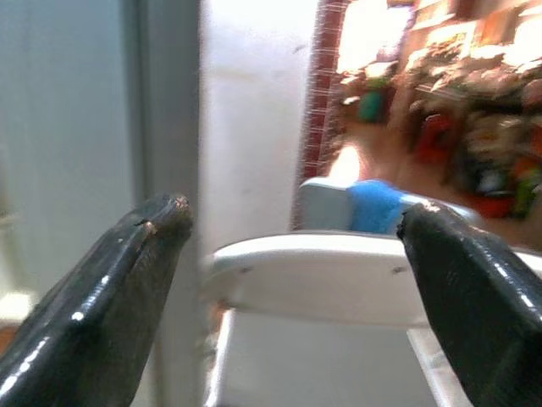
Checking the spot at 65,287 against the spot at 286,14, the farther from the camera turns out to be the spot at 286,14.
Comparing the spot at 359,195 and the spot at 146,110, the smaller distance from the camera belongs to the spot at 146,110.
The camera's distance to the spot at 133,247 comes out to 6.8 cm.
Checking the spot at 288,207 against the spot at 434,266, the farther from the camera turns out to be the spot at 288,207.
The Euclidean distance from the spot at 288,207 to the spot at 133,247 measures 98.5 cm.
